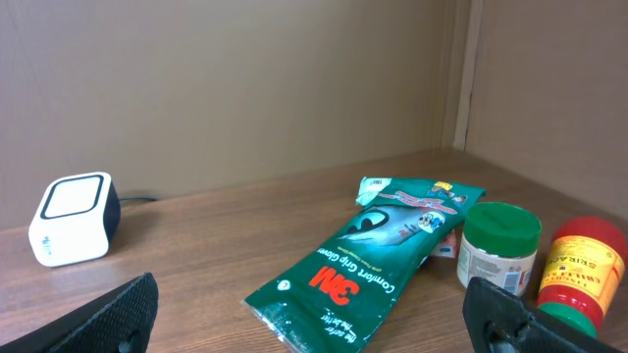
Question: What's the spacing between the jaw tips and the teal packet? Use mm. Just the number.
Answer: 246

